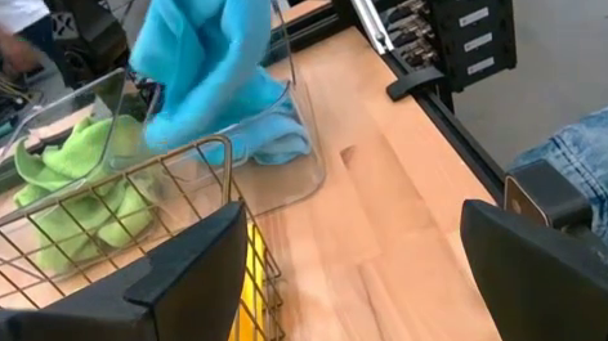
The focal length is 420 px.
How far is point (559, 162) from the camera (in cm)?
51.1
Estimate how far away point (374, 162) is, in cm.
38.5
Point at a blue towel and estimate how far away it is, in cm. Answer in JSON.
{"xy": [202, 35], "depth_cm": 35.7}
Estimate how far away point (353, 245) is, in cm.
32.7
